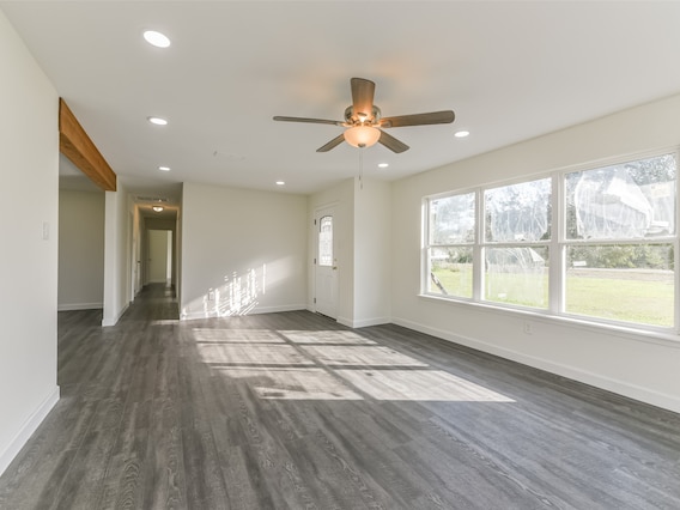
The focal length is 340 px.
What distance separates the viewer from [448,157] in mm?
4439

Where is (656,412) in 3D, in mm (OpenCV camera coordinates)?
(2516, 1249, 2627)

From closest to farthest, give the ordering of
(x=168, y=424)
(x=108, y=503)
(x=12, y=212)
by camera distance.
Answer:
(x=108, y=503) < (x=12, y=212) < (x=168, y=424)

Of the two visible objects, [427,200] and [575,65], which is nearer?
[575,65]

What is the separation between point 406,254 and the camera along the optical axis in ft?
18.5

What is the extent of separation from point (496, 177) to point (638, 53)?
2.04 meters

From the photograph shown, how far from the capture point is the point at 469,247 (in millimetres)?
4648

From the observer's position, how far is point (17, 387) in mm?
2117

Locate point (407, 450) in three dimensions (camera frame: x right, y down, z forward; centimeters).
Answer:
(43, 125, 214)

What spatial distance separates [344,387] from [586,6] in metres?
3.16

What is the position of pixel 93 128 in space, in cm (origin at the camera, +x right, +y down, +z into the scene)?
(-254, -131, 351)

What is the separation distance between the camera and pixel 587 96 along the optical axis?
2.68m

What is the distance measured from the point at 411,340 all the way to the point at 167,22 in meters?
4.34

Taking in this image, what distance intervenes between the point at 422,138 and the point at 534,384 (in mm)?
2737

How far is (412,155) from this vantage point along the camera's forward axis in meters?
4.31

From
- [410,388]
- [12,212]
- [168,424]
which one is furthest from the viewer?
[410,388]

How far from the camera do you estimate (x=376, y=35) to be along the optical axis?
1.96m

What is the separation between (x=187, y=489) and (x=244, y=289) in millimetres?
5093

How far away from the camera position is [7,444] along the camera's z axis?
6.46 feet

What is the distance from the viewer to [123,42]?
81.4 inches

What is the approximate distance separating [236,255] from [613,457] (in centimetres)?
604

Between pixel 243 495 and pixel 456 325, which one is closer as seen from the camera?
pixel 243 495

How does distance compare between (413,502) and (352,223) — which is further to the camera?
(352,223)
